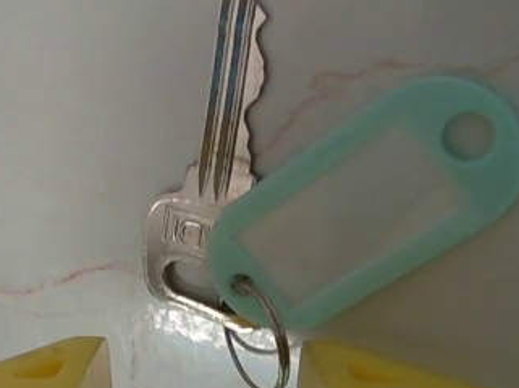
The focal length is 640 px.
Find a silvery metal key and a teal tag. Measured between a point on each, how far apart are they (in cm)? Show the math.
Silvery metal key: at (178, 222), depth ≈ 10.6 cm
Teal tag: at (422, 168), depth ≈ 8.7 cm
Gap in the image plane ≈ 3.5 cm
Depth gap = 10.6 − 8.7 = 1.9 cm
Straight-line distance = √(gap in the image plane² + depth gap²) = √(3.5² + 1.9²) = 4.0 cm
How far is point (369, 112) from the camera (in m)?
0.09
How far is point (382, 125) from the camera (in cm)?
8.8
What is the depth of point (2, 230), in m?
0.12
